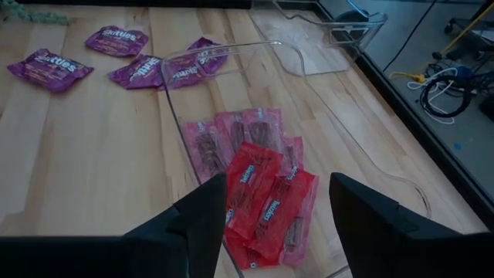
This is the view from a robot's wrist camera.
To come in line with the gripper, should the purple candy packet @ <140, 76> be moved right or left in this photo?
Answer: right
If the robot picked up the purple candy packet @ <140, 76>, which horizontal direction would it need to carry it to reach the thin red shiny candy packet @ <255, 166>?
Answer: right
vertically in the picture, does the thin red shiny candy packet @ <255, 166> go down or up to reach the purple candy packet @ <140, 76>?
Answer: up
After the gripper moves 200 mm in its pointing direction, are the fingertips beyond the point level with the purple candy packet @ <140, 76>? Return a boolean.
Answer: False
